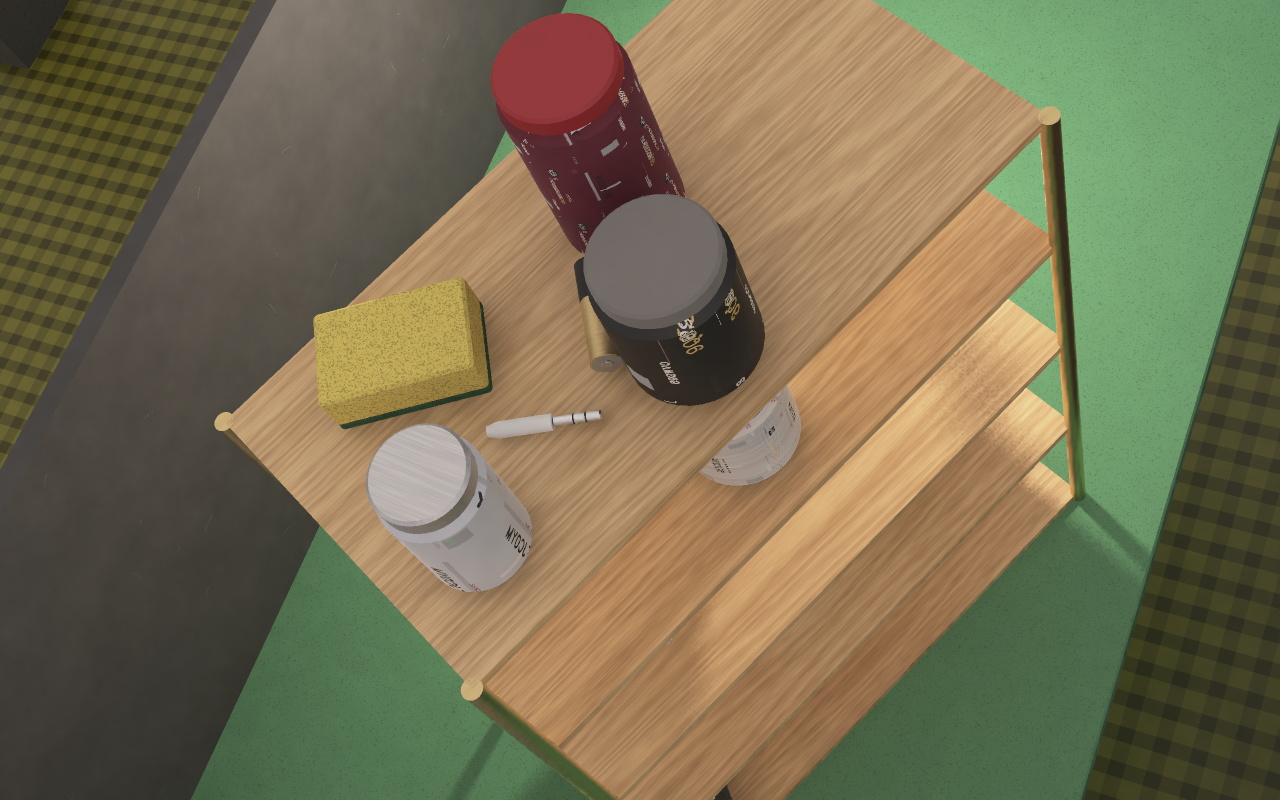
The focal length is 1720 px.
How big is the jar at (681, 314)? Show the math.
Real span ≈ 12.6 cm
Endpoints: (626, 203), (722, 396)
Span in the image = √((722 - 626)² + (396 - 203)²) = 216 px
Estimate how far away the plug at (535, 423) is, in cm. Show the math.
Real span ≈ 7.1 cm
Endpoints: (486, 431), (602, 414)
Span in the image = √((602 - 486)² + (431 - 414)²) = 117 px
Distance from the camera = focal length · real span / span in the image = 1720 · 7.1 / 117 = 104.4 cm
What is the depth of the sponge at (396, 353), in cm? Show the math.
Real span ≈ 10.3 cm
Endpoints: (317, 374), (485, 331)
Span in the image = √((485 - 317)² + (374 - 331)²) = 173 px
Distance from the camera = focal length · real span / span in the image = 1720 · 10.3 / 173 = 102.4 cm
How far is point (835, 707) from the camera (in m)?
1.501
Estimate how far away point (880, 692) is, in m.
1.496
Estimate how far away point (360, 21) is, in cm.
157.8
